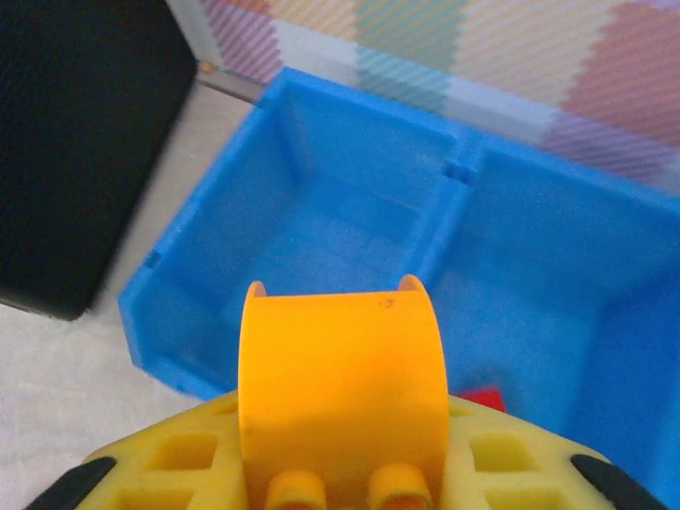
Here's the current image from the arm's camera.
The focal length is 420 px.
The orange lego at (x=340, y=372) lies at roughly 66 millimetres from the camera.
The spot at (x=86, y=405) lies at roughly 341 millimetres from the camera.
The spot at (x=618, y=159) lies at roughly 321 millimetres from the camera.
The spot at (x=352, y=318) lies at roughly 73 millimetres from the camera.
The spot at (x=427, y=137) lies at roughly 284 millimetres from the camera.
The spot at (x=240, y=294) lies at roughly 361 millimetres from the camera.
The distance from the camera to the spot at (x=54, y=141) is 294 millimetres.
